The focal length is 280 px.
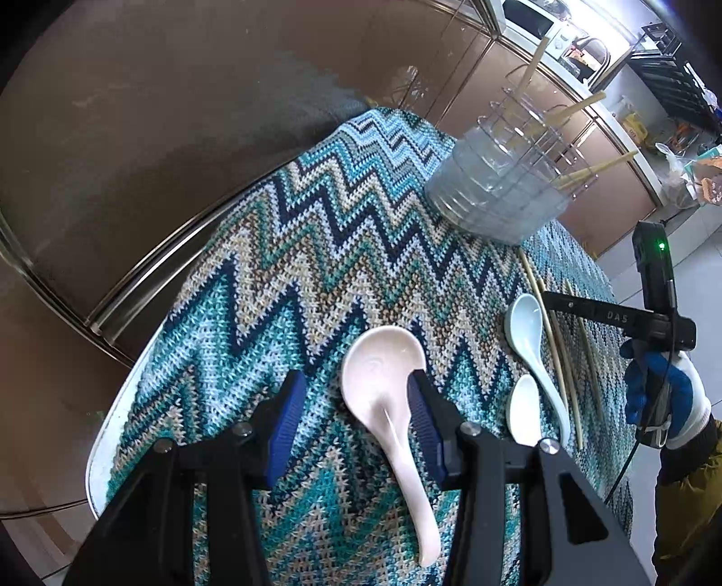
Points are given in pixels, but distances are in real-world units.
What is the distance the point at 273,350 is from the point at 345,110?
299mm

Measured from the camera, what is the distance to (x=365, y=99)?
0.295 m

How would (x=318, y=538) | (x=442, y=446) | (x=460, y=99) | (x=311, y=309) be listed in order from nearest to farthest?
(x=442, y=446) < (x=318, y=538) < (x=311, y=309) < (x=460, y=99)

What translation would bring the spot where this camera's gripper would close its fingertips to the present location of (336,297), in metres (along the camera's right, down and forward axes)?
(-0.012, -0.038, 0.032)

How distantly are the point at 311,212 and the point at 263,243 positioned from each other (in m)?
0.049

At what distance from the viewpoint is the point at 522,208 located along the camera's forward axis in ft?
0.688

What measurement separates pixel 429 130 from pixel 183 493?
431 millimetres

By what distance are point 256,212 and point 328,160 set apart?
98mm

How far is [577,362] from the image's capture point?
23.3cm

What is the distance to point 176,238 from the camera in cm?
18.3

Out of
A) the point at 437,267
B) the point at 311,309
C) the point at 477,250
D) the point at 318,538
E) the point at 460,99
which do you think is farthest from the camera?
the point at 460,99

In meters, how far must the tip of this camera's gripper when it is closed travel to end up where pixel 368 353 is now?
0.014

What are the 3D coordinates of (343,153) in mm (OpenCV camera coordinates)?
(-13, -140, 231)

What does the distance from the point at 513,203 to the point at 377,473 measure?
0.760ft

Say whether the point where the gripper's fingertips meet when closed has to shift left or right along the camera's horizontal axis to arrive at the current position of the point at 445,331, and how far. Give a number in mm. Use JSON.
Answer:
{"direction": "right", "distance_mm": 61}

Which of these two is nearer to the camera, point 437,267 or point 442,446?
point 442,446

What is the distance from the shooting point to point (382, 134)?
0.289 m

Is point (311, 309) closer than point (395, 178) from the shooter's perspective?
Yes

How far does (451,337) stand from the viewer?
0.182 m

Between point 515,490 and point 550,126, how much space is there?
261 millimetres

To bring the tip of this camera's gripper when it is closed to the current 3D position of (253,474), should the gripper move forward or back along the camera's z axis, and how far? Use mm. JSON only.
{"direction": "back", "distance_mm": 69}

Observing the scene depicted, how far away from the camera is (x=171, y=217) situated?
0.166 metres

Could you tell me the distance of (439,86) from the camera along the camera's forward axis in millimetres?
512

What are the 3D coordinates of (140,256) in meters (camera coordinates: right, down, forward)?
(-0.161, -0.035, 0.158)

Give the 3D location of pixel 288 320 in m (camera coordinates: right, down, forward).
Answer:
(-0.037, 0.009, 0.146)

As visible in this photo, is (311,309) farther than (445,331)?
No

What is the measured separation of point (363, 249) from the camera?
187 mm
